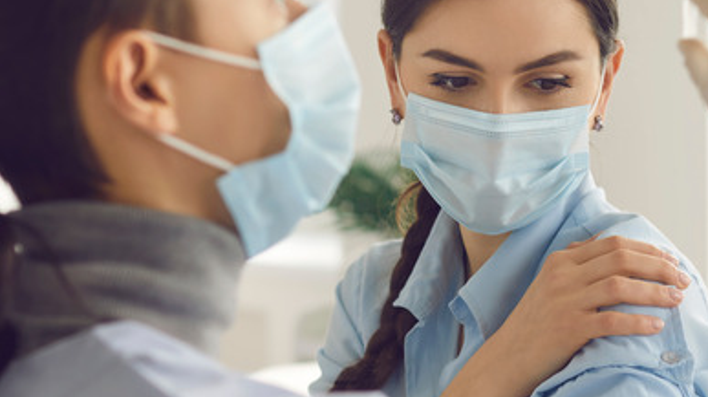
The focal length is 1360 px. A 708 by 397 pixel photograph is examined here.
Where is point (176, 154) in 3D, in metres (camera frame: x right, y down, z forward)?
(-0.11, -0.03, 0.83)

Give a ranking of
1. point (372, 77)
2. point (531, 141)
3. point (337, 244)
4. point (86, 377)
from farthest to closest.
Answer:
1. point (337, 244)
2. point (372, 77)
3. point (531, 141)
4. point (86, 377)

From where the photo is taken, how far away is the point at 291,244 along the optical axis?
4688 mm

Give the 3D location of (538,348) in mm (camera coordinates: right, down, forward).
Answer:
(139, 113, 1026)

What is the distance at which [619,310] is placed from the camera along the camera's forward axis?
1.01 m

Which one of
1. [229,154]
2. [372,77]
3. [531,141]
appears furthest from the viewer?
[372,77]

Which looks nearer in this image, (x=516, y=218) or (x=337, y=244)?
(x=516, y=218)

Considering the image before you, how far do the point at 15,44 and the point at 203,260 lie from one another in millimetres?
170

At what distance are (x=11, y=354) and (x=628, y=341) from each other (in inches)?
18.2

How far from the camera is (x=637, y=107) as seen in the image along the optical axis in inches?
105

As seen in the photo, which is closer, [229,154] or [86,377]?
[86,377]

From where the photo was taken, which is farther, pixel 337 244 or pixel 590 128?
pixel 337 244

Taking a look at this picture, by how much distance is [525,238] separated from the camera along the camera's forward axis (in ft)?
3.93

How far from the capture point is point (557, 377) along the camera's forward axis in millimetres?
1023

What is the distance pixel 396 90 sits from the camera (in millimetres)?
1280

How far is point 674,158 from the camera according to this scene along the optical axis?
2668mm

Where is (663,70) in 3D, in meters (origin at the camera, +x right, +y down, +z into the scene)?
(0.58, -0.24, 2.58)

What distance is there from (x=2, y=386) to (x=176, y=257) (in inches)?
5.0

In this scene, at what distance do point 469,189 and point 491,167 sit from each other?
1.4 inches

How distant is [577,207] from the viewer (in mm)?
1204

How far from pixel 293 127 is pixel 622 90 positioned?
72.2 inches

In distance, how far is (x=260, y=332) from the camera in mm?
4342

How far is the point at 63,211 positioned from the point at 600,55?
574 millimetres
